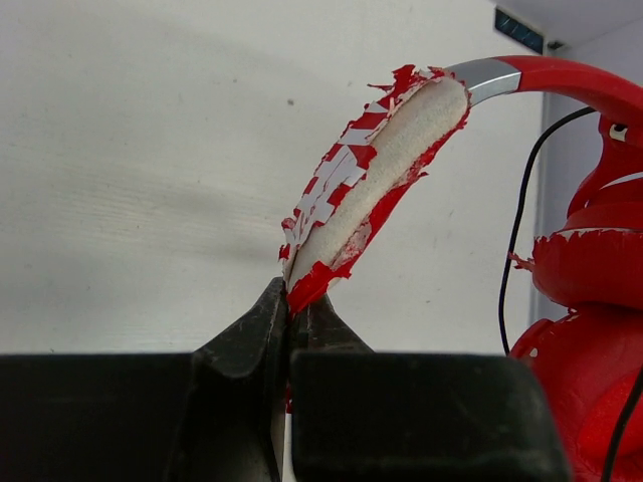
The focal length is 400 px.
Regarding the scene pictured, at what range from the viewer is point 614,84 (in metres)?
0.11

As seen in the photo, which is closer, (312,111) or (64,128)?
(64,128)

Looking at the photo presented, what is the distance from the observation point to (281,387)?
0.10 m

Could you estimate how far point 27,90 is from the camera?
0.885ft

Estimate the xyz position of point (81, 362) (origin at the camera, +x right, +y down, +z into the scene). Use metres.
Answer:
(-0.021, 0.010, 0.035)

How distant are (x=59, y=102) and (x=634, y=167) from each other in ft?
1.10

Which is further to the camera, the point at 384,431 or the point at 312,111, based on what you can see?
the point at 312,111

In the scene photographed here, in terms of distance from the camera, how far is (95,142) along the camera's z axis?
0.29 metres

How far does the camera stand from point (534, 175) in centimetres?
51.9

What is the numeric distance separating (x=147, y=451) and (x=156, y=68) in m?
0.33

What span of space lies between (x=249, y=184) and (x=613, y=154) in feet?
0.85

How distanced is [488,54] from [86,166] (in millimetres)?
457

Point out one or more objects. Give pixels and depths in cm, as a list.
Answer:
- cups [588, 301]: 15.4 cm
- headband [374, 166]: 10.0 cm

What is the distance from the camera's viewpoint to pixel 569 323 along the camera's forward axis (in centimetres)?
15.8

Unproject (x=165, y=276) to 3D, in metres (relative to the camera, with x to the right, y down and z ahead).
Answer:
(-0.118, 0.025, 0.313)

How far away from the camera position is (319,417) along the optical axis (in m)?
0.03

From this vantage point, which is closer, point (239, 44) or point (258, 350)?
point (258, 350)

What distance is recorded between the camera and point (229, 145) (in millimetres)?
334
